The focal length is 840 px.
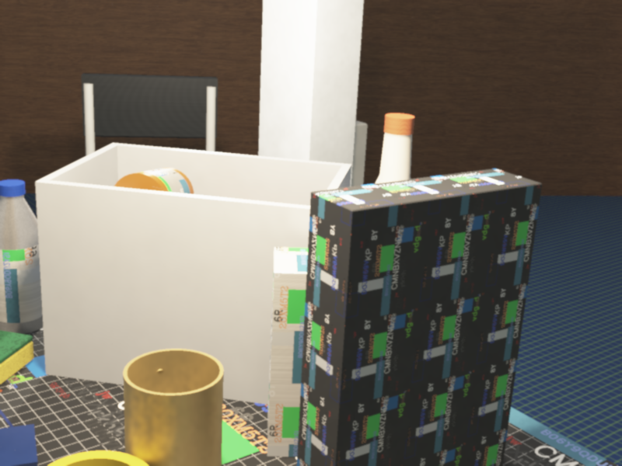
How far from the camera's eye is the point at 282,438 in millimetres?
792

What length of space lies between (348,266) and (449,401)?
0.182 m

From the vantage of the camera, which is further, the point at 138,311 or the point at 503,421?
the point at 138,311

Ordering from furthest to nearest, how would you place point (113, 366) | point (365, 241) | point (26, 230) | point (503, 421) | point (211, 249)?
point (26, 230) → point (113, 366) → point (211, 249) → point (503, 421) → point (365, 241)

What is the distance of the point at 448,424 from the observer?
72.0 centimetres

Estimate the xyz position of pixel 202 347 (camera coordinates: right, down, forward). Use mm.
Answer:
(-114, 121, 884)

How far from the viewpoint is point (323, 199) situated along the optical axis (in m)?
0.623

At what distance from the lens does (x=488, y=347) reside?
0.720m

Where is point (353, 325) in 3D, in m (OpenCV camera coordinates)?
(0.032, 0.069, 0.627)

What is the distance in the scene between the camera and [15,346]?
36.44 inches

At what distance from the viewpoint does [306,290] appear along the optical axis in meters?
0.661

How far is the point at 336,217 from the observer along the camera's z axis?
61.3 centimetres

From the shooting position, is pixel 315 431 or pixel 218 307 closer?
pixel 315 431

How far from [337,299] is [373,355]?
0.188 ft

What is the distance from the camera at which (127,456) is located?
0.704m

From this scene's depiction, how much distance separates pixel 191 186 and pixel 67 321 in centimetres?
20.2

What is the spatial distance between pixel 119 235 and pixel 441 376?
36.5 cm
